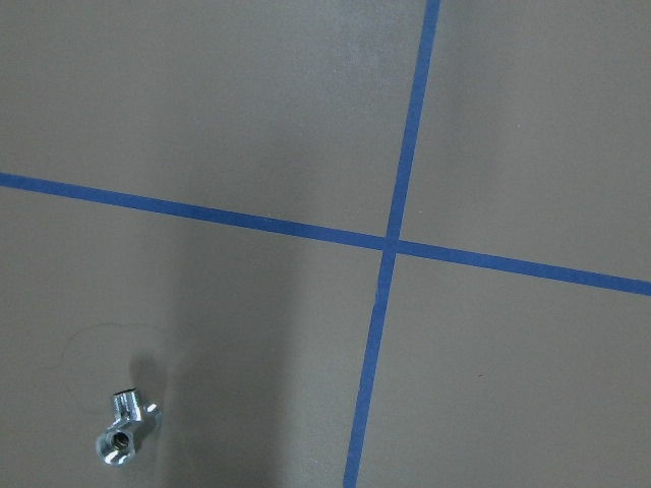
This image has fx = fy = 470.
> Say the depth of the point at (x=306, y=308). Roughly is fine.
About 350 mm.
> What's the camera depth reading for the point at (x=360, y=255)? Roughly is fine.
Roughly 349 mm.
> Give me the depth of the point at (x=513, y=222). Roughly is fine.
347 mm, roughly.
> For this image, determine the depth of the point at (x=594, y=170). Roughly is fine.
Estimated at 346 mm.
> Camera distance of the point at (x=385, y=101)? Roughly is fine.
349 mm or so.
